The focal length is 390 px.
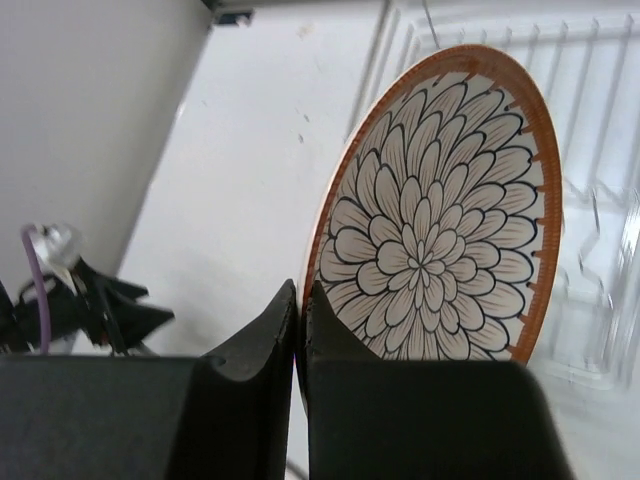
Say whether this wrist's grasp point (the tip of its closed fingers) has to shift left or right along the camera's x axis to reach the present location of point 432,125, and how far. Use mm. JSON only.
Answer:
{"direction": "right", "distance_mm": 58}

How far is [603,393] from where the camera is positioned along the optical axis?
15.00 inches

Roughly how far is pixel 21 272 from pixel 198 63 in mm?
563

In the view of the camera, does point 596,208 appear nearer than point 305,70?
Yes

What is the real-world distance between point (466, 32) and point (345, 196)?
50.2 centimetres

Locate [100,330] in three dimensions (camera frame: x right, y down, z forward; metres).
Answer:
(-0.270, 0.104, 0.476)

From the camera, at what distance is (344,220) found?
0.162 metres

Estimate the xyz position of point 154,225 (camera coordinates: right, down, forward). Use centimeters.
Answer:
(-34.5, -4.3, 81.2)

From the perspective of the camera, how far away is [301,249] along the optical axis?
60.5 cm

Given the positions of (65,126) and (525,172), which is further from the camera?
(65,126)

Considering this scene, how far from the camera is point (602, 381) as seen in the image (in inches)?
15.08

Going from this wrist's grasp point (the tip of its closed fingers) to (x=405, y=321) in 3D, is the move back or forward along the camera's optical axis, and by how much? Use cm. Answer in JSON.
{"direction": "forward", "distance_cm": 5.7}

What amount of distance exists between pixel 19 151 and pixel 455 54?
2.666 ft

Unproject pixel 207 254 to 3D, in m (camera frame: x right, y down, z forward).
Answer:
(-0.205, 0.015, 0.711)

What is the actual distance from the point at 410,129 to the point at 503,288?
0.404ft

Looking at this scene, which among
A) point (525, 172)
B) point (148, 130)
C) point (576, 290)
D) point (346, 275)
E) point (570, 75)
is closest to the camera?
point (346, 275)

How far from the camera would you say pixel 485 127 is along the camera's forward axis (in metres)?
0.200

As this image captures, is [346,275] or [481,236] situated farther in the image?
[481,236]

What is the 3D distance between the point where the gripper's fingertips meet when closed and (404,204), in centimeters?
7.1

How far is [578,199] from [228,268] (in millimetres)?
516

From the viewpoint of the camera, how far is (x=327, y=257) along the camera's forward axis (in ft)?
0.527

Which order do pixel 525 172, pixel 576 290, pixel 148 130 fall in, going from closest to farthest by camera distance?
1. pixel 525 172
2. pixel 576 290
3. pixel 148 130

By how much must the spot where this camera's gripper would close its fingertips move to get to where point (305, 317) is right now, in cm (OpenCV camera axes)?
(0.2, 0.3, -4.0)

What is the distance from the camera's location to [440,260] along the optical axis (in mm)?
221

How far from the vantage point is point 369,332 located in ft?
0.618

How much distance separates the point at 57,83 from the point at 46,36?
7.6 cm

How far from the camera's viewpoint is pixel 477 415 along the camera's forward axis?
1.23 inches
